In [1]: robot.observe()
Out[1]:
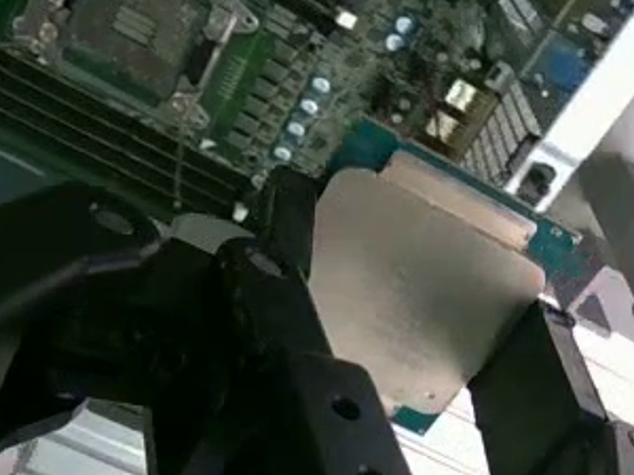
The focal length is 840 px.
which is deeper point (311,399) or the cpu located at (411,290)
the cpu located at (411,290)
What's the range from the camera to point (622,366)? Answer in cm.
~51.3 cm
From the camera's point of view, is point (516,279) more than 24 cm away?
no
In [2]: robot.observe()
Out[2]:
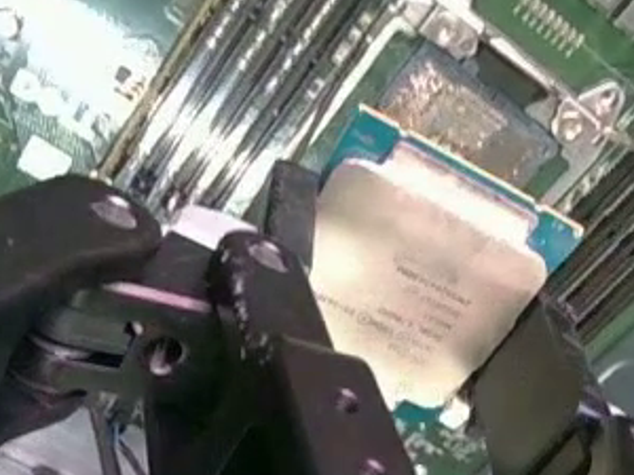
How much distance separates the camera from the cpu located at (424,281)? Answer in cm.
~14.4 cm
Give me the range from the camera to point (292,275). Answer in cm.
~11.1 cm
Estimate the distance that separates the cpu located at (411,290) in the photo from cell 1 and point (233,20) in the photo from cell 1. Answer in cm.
~29.7 cm
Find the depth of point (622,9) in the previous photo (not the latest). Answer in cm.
~29.4 cm
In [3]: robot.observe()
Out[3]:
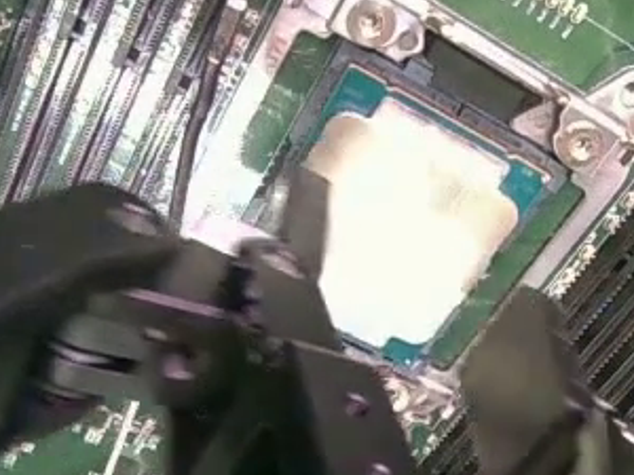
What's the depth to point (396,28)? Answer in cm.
~15.3 cm
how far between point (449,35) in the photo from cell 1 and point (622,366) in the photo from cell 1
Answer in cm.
~24.1 cm
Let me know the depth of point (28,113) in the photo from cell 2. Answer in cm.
~25.5 cm
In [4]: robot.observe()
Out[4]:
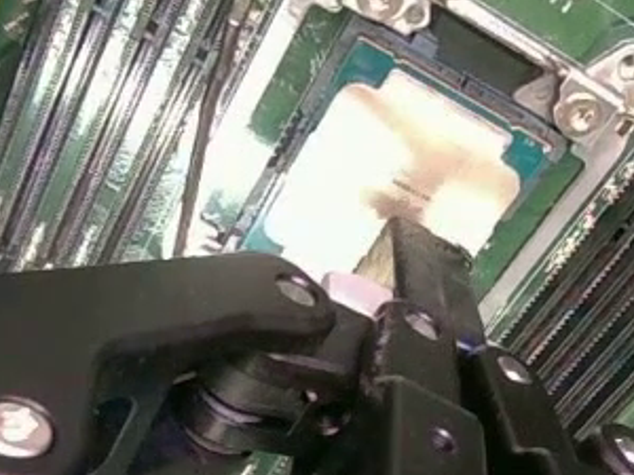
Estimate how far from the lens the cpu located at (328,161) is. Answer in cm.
~17.0 cm
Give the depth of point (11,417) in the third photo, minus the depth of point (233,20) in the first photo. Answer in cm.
-32.0 cm
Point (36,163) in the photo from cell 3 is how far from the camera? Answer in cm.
~16.9 cm
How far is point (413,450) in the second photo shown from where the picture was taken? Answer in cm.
~30.6 cm
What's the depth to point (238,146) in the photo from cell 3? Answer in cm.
~16.7 cm
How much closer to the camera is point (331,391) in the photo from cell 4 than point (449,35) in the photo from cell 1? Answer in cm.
30.3 cm
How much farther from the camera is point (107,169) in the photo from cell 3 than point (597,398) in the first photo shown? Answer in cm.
4.4 cm
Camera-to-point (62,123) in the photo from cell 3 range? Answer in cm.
~16.5 cm
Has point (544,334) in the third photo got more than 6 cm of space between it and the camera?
yes
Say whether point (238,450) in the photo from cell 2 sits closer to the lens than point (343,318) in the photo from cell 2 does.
yes
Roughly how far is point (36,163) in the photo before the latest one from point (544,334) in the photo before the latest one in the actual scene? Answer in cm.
~10.3 cm
